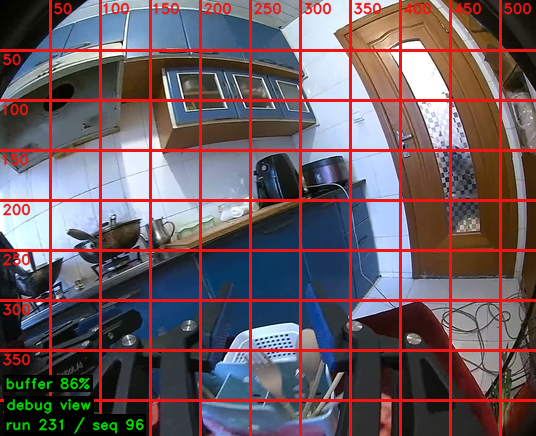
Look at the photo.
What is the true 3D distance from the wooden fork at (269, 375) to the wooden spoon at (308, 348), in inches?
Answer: 2.0 inches
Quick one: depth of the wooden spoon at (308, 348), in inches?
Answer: 6.8 inches
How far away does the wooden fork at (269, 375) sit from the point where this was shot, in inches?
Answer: 6.6 inches
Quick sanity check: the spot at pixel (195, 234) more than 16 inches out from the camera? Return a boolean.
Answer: True
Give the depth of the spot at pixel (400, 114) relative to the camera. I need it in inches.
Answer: 40.1 inches
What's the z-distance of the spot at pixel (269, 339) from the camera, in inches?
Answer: 13.4 inches
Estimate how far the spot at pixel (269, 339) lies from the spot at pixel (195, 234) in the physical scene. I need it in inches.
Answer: 30.1 inches
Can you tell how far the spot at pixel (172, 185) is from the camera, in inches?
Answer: 43.7 inches
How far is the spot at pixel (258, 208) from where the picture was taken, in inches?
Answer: 43.4 inches
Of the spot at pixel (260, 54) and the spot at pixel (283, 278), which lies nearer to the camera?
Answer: The spot at pixel (283, 278)
